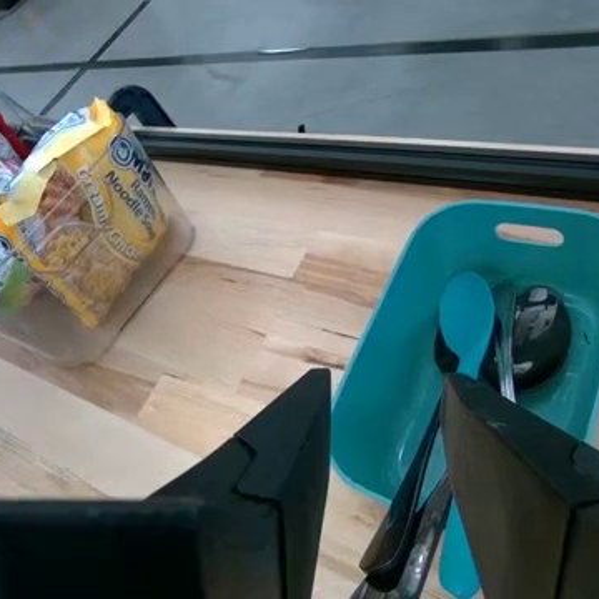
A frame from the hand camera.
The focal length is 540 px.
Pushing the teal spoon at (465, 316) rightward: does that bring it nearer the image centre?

no

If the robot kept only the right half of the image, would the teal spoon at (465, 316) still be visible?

yes

